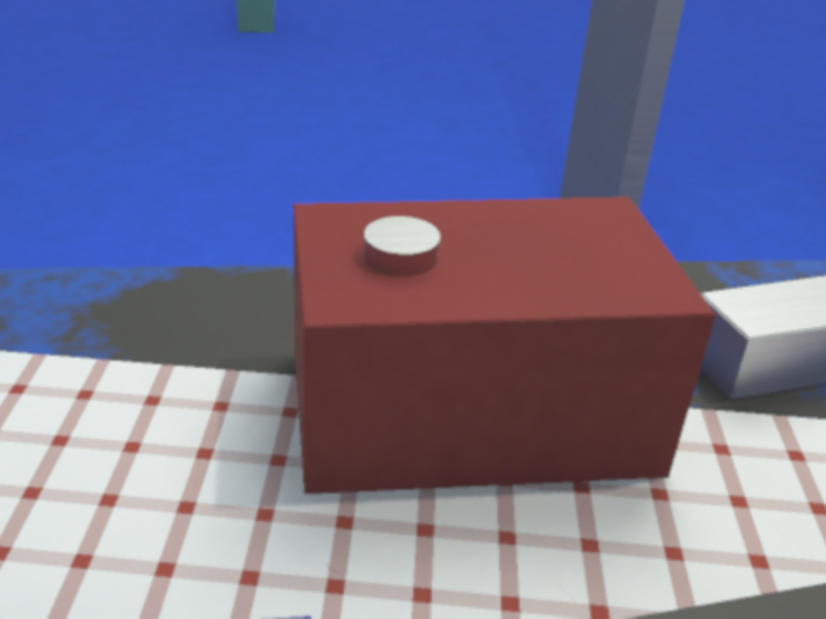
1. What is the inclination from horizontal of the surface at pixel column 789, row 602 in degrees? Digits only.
0
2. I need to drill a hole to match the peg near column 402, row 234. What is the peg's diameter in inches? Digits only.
0.8
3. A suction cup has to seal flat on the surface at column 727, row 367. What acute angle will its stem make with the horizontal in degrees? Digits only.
0
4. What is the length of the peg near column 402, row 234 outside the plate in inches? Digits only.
0.3
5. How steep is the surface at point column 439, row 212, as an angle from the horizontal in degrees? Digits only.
0
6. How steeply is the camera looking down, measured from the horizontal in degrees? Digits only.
33
